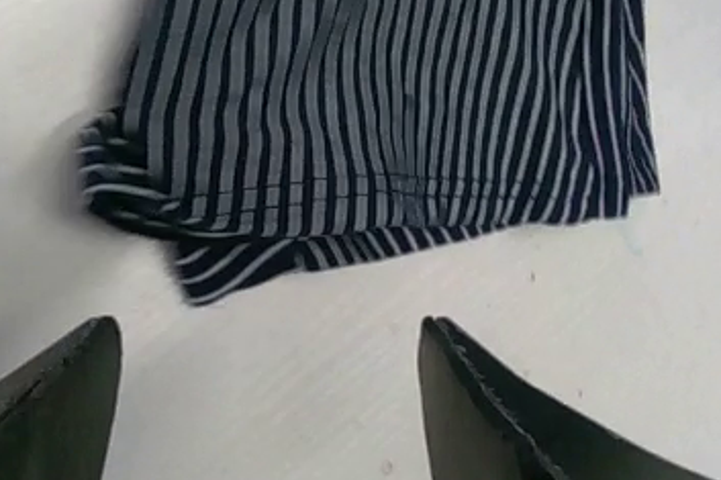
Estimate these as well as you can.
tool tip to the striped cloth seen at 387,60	12 cm
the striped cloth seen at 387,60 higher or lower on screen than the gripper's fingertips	higher
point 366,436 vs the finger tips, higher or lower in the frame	lower
